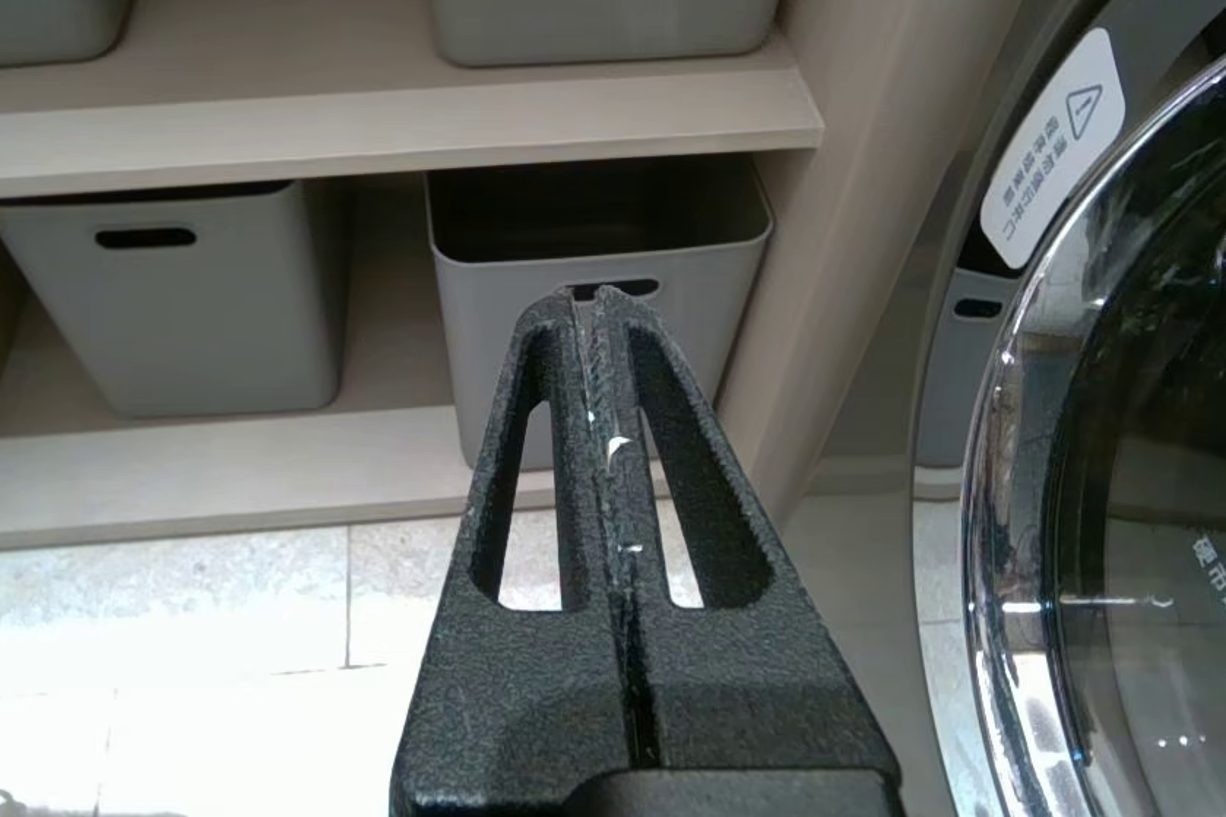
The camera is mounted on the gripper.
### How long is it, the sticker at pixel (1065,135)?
Somewhere around 81 millimeters.

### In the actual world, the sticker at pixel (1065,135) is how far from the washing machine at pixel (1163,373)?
About 104 millimeters apart.

